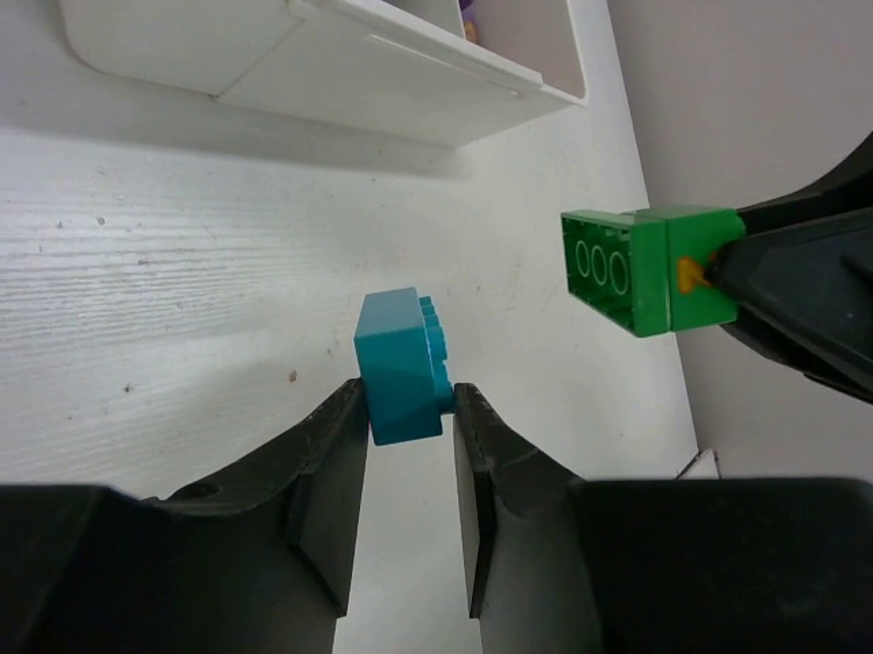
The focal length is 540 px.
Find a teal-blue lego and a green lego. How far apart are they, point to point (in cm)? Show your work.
Teal-blue lego: pixel (398, 334), depth ≈ 13.6 cm
Green lego: pixel (634, 262), depth ≈ 14.4 cm
Offset in the image plane ≈ 6.6 cm
Depth offset = 14.4 - 13.6 = 0.8 cm
Straight-line distance = √(offset in the image plane² + depth offset²) = √(6.6² + 0.8²) = 6.6 cm
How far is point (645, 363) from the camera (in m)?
0.586
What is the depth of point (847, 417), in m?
0.607
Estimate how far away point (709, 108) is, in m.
0.655
